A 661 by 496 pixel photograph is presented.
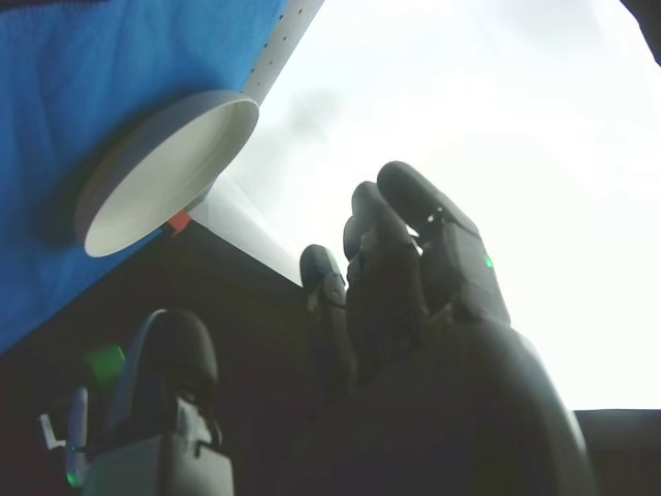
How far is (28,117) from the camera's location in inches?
6.05

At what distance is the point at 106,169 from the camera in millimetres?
220

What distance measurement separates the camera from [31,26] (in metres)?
0.122

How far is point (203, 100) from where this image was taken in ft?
0.797

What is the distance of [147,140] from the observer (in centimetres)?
22.1

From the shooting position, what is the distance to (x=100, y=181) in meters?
0.222
